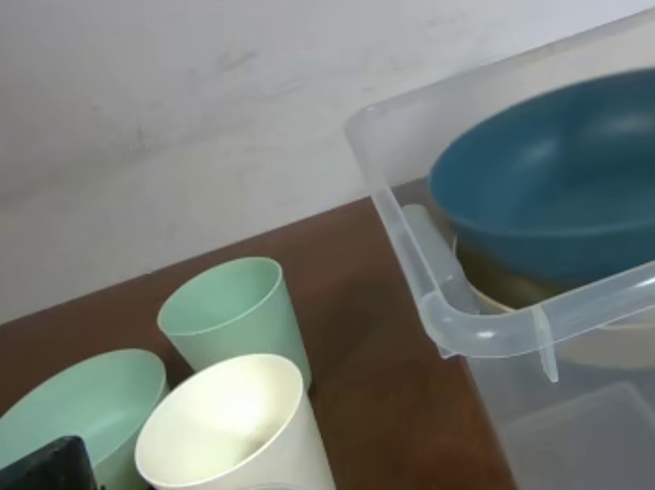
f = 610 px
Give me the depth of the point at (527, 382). 20 centimeters
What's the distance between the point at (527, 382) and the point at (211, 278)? 25 centimeters
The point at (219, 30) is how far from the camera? 56 centimeters
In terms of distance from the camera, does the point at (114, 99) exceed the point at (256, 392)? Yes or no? yes
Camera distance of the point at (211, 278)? 40 centimeters
